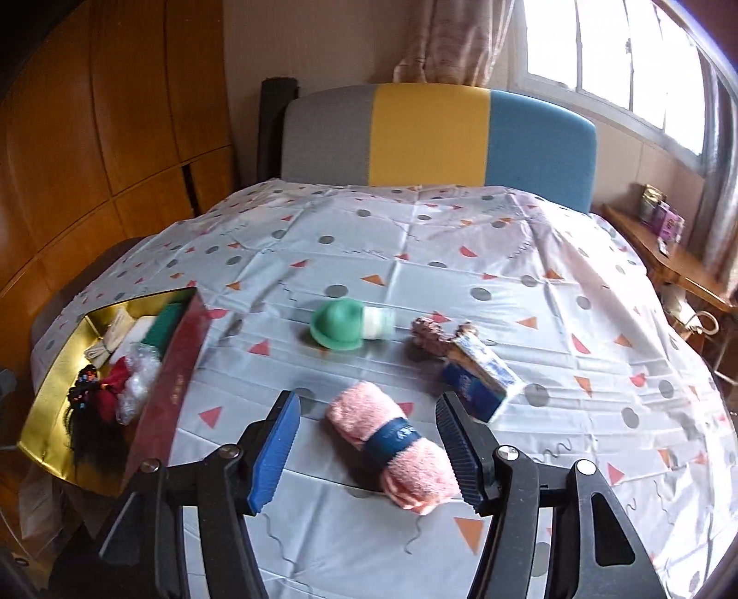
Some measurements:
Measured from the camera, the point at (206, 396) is 0.256 m away.
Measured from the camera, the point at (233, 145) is 1.209 m away.
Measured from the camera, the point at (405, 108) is 0.717 m away.
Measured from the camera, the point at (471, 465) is 0.072 m away.
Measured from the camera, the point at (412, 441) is 0.195 m away.
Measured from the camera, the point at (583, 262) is 0.374 m away.
